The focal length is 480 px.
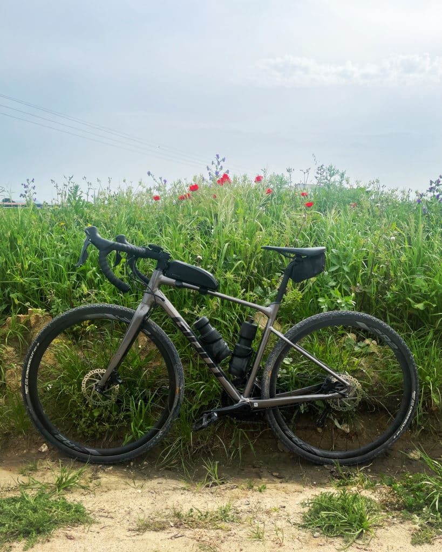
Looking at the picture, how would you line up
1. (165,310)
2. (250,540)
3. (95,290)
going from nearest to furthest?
(250,540) → (165,310) → (95,290)

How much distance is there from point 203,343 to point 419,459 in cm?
187

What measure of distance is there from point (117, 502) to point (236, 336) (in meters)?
1.47

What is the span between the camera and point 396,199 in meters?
7.35

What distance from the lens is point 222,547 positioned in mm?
2477

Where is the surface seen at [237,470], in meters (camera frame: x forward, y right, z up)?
(3.44, 0.12, -1.40)

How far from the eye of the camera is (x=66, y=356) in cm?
370

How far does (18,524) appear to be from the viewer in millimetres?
2574

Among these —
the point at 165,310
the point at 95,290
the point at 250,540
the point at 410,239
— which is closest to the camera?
the point at 250,540

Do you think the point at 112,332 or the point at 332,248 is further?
the point at 332,248

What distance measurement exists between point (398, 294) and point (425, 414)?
101 centimetres

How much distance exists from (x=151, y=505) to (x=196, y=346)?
1027 mm

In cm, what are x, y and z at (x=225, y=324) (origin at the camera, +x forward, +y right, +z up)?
(384, 4, -39)

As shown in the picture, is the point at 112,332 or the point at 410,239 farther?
the point at 410,239

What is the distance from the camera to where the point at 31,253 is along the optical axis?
4676mm

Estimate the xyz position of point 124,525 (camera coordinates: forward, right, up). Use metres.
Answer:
(2.70, -0.55, -1.41)

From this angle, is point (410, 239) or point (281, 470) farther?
point (410, 239)

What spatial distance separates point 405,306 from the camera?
13.6 feet

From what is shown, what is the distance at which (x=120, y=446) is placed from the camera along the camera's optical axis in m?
3.58

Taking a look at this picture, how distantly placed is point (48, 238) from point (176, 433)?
2.50 m

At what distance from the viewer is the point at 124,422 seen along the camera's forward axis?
358 centimetres

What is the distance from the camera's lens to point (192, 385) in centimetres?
360

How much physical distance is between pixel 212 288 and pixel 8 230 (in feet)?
9.42
